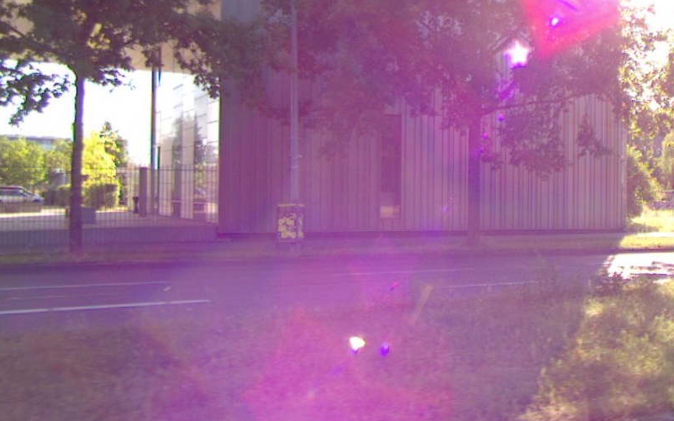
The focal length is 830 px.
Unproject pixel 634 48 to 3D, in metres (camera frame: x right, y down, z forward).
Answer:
(7.87, -4.12, 20.94)

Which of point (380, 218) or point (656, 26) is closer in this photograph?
point (656, 26)

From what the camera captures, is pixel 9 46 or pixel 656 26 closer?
pixel 9 46

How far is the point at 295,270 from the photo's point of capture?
15009mm

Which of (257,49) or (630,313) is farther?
(257,49)

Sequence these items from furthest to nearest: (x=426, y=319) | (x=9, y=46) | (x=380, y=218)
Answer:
(x=380, y=218) > (x=9, y=46) > (x=426, y=319)

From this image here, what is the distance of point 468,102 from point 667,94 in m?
8.31

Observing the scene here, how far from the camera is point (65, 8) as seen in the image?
61.1 ft

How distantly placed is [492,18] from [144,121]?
1889cm

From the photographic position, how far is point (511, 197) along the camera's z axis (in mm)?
30365

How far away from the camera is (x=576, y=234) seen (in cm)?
2659

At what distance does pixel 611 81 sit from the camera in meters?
21.1

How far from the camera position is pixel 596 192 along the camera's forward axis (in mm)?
31905

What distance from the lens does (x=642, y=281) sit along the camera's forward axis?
365 inches

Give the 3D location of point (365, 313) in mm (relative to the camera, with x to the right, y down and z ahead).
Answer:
(279, 874, 7468)

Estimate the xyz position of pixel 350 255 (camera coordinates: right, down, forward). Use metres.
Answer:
(0.36, 0.96, 19.00)

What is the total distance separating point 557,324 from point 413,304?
5.77ft

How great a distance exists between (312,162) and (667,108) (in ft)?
38.3

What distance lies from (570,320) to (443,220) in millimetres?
22551

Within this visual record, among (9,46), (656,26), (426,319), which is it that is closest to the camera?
(426,319)

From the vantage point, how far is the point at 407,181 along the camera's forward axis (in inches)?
1131

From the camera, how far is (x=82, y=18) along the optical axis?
702 inches

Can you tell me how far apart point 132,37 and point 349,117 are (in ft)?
25.6
